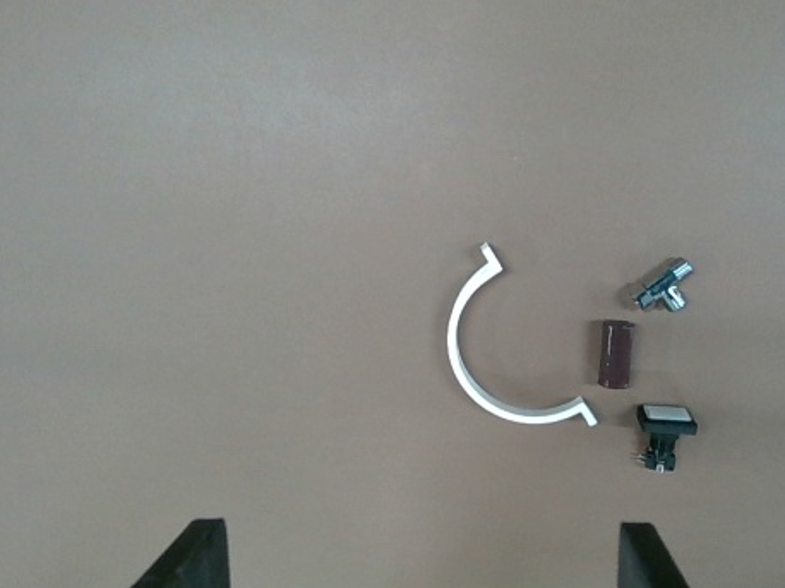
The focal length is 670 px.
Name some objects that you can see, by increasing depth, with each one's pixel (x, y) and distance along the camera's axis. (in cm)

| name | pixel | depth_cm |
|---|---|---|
| metal pipe fitting | [660, 285] | 60.9 |
| white curved plastic piece | [492, 268] | 61.2 |
| dark brown cylinder | [614, 371] | 61.7 |

